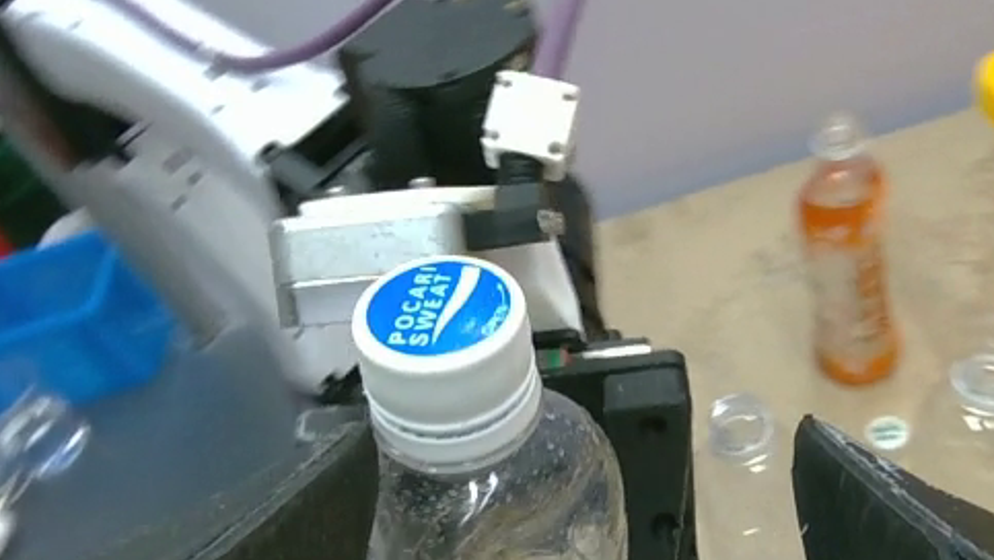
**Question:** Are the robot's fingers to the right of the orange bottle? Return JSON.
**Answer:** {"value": false}

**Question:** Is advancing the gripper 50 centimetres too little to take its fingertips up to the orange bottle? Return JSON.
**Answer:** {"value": false}

